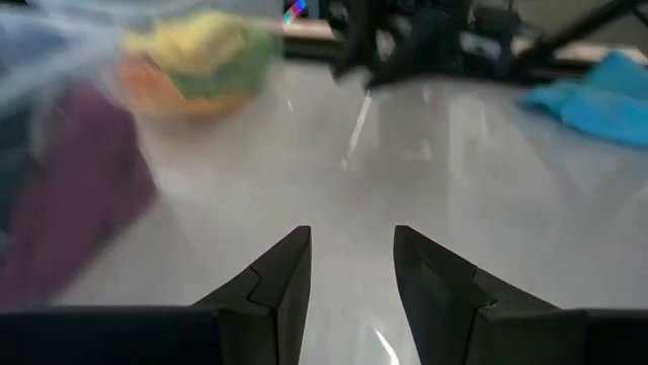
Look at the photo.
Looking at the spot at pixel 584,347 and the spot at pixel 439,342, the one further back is the spot at pixel 439,342.
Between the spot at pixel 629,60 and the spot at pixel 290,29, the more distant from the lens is the spot at pixel 290,29.
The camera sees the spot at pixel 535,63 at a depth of 45.1 cm.
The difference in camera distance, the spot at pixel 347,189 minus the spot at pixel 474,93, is -12.8 cm.
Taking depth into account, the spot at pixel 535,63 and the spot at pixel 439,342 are 50.4 cm apart.
